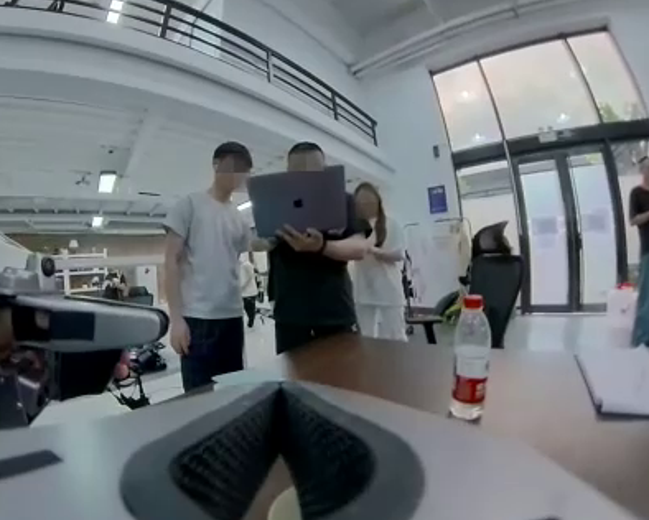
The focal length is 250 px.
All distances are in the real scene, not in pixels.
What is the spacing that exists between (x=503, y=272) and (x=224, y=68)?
2.435 meters

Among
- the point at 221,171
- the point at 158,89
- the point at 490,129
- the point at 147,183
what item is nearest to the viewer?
the point at 221,171

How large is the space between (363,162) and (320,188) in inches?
113.78

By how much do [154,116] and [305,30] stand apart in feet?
9.898

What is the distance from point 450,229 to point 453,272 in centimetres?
60.1

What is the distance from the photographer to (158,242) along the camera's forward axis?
4923 mm

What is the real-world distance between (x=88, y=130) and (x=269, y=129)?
1962 millimetres

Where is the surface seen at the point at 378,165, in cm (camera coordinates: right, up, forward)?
(83.7, 143.2, 365.7)

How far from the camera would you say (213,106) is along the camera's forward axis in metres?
1.670

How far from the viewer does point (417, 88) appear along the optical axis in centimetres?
375.4

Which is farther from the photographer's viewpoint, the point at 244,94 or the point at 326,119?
the point at 326,119

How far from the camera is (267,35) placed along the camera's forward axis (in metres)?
2.521

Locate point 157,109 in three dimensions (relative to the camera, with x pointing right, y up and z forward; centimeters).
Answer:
(-128.2, 121.1, 150.0)

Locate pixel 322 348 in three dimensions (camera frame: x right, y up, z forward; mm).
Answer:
(-4, -308, 843)

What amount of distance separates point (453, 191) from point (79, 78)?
4.406 metres

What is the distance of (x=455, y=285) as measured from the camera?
3.379 m

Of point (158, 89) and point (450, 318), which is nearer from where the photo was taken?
point (158, 89)

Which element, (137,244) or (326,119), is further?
(137,244)

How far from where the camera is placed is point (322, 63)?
3.348m

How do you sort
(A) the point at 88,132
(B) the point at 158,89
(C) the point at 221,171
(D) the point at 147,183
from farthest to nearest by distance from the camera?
(D) the point at 147,183, (A) the point at 88,132, (B) the point at 158,89, (C) the point at 221,171

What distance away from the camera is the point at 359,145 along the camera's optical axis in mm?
3149

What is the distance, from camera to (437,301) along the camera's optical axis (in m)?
3.537

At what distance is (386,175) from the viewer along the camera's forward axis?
12.671 ft
